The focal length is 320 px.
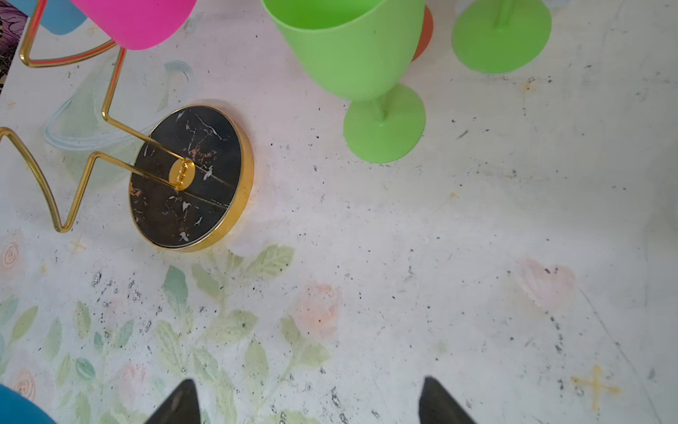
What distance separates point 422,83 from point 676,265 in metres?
0.215

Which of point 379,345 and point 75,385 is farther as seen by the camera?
point 75,385

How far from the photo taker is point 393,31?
15.8cm

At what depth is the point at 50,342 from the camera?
1.199ft

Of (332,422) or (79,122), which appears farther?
(79,122)

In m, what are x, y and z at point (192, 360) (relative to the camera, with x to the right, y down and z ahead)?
(-0.147, 0.139, 0.309)

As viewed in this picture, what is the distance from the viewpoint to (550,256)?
0.829ft

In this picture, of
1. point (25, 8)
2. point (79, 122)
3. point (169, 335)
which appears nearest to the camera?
point (25, 8)

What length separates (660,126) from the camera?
0.253 meters

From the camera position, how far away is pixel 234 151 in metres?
0.323

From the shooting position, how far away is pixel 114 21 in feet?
0.623

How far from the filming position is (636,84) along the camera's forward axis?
0.861 ft

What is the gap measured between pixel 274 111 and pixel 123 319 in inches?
10.88

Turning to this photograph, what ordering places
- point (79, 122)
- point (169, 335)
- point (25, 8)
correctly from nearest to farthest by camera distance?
point (25, 8)
point (169, 335)
point (79, 122)

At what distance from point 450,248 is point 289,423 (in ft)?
0.639

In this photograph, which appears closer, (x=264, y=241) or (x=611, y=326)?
(x=611, y=326)

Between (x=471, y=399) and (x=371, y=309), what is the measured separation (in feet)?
0.299

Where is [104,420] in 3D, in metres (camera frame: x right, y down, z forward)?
(-0.253, 0.210, 0.323)

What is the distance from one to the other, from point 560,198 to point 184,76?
41.5cm

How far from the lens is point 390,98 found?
310 millimetres

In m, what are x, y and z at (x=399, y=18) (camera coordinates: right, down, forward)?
(0.027, -0.084, 0.153)

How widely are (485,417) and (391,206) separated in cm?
16.0

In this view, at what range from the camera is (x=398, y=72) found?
19.3 centimetres
